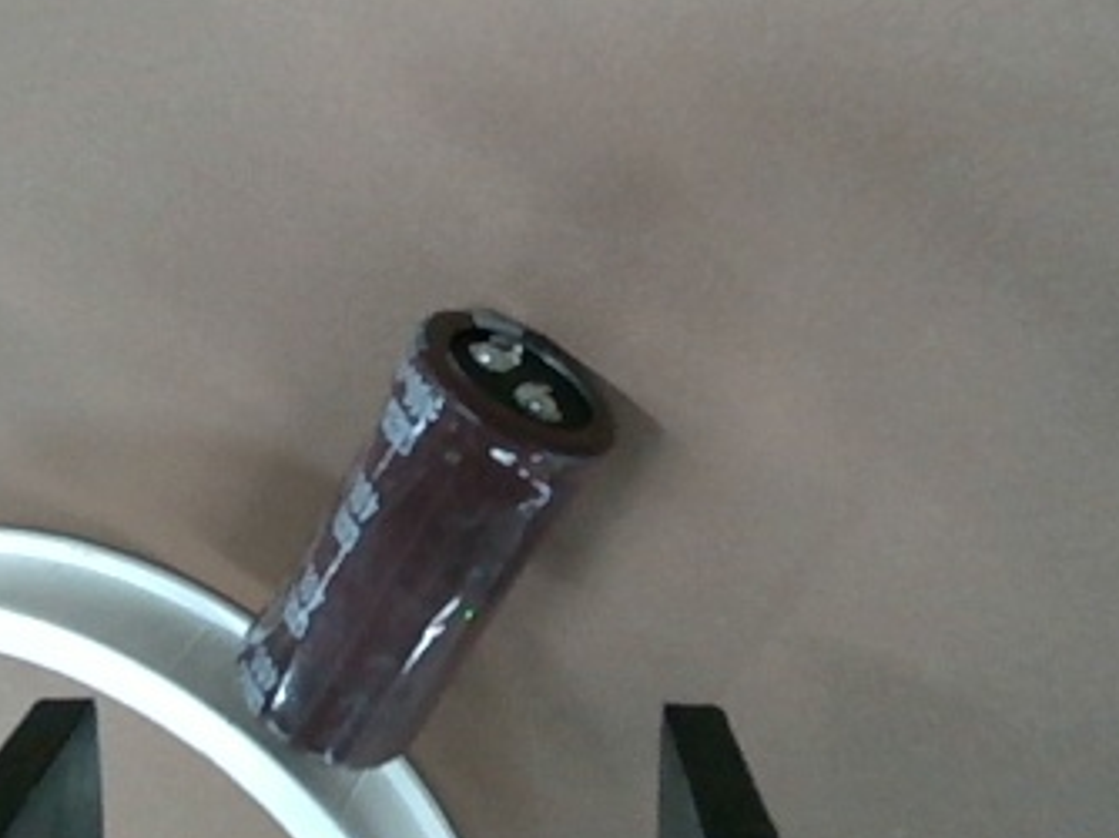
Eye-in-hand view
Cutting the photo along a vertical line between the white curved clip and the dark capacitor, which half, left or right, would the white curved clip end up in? left
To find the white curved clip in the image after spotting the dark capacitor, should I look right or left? left
